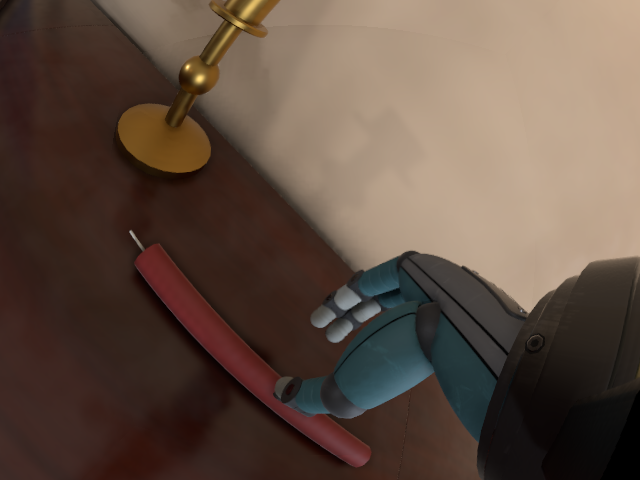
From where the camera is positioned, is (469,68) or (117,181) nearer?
(117,181)

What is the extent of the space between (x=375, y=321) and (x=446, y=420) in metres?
0.316

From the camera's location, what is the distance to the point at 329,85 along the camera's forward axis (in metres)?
0.224

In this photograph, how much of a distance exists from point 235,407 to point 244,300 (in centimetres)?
7.4

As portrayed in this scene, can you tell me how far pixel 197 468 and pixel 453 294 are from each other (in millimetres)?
147

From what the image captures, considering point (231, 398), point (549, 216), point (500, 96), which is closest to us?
point (231, 398)

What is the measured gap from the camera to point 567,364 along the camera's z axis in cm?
2.5

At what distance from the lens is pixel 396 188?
0.841 ft

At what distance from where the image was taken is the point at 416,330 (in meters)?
0.071

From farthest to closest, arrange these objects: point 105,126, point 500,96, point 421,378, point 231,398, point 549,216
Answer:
1. point 549,216
2. point 500,96
3. point 105,126
4. point 231,398
5. point 421,378

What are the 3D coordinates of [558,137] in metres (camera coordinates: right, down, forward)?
(0.225, -0.097, 0.176)

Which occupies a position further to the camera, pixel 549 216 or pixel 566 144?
pixel 549 216

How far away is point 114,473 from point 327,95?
309 millimetres

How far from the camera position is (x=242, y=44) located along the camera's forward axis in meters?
0.221

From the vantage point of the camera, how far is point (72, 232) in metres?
0.114

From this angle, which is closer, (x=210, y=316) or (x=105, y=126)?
(x=210, y=316)

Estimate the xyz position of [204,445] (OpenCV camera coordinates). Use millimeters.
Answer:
(-62, 110, 108)

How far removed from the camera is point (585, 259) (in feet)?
0.711

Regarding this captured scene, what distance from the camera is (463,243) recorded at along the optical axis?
26.2 centimetres

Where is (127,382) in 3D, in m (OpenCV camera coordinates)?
(-0.097, 0.071, 0.101)

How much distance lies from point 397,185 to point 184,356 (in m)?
0.228

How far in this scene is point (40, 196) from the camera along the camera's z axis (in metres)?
0.103

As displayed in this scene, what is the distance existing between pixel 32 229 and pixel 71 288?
1.75 inches
